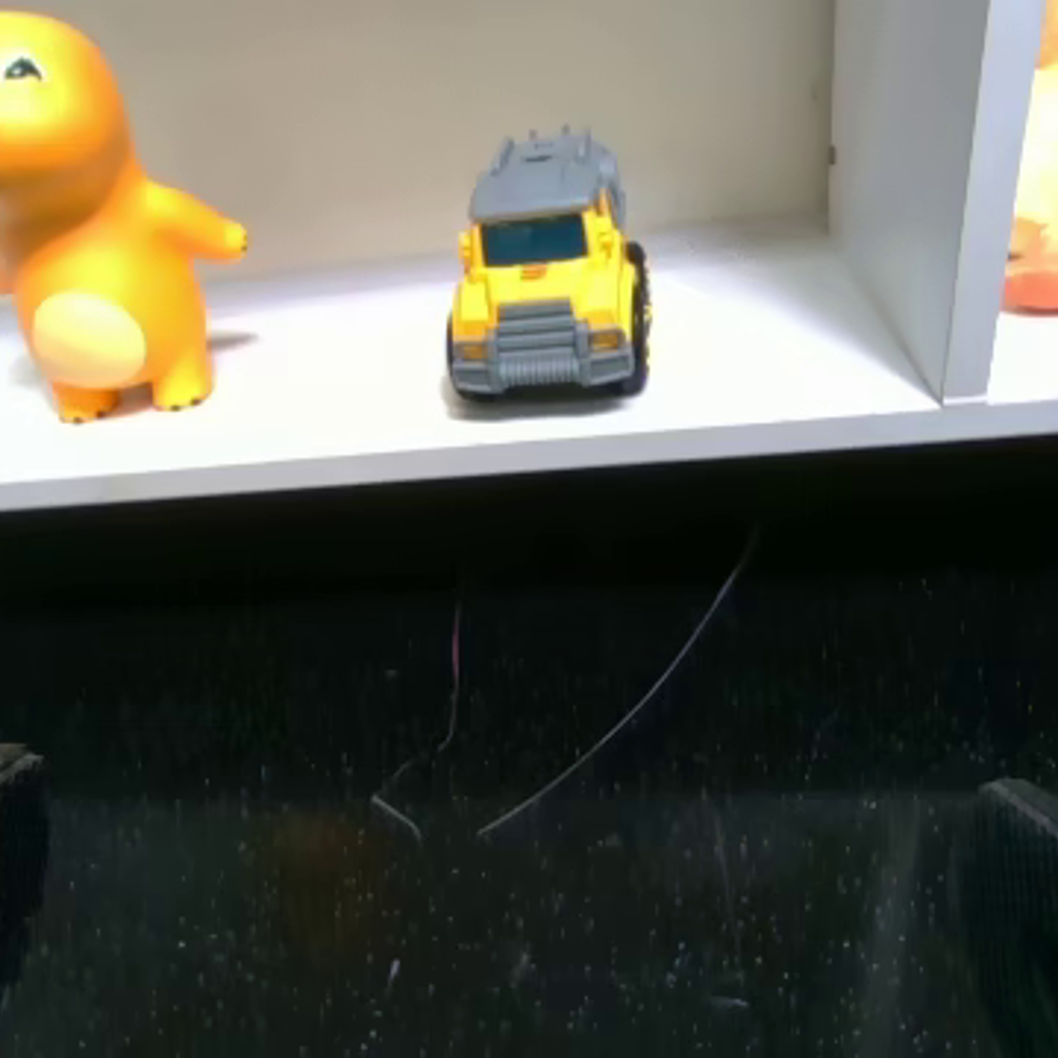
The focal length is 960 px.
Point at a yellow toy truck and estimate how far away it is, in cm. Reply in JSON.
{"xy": [551, 312], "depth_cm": 28.3}
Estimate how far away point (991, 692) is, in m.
0.30
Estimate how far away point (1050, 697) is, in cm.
29.5
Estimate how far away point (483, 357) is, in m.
0.29
